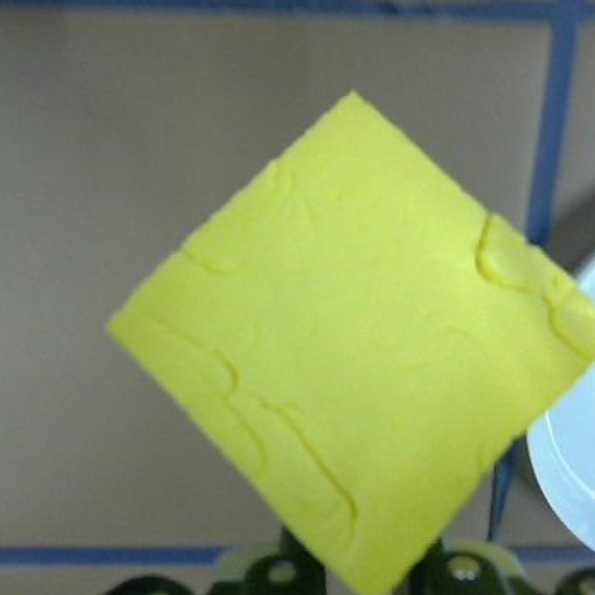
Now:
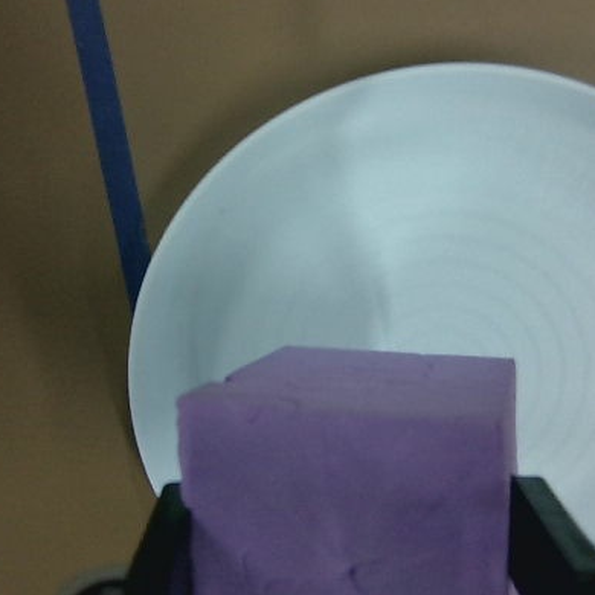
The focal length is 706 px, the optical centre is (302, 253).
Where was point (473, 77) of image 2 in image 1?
out of view
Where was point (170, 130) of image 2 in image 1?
out of view
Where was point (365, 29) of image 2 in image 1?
out of view
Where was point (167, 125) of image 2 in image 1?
out of view
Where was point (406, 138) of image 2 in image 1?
out of view
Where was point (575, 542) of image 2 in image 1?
on the gripper
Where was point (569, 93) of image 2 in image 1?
out of view
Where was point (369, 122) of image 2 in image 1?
out of view
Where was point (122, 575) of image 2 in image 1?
on the gripper
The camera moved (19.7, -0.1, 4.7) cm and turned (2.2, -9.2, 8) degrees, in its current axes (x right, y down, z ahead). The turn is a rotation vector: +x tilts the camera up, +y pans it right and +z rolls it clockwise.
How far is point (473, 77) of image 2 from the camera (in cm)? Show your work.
In image 1: out of view, so can't triangulate
Estimated depth ≈ 20.2 cm
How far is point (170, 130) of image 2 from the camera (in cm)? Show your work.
In image 1: out of view, so can't triangulate
Estimated depth ≈ 21.4 cm
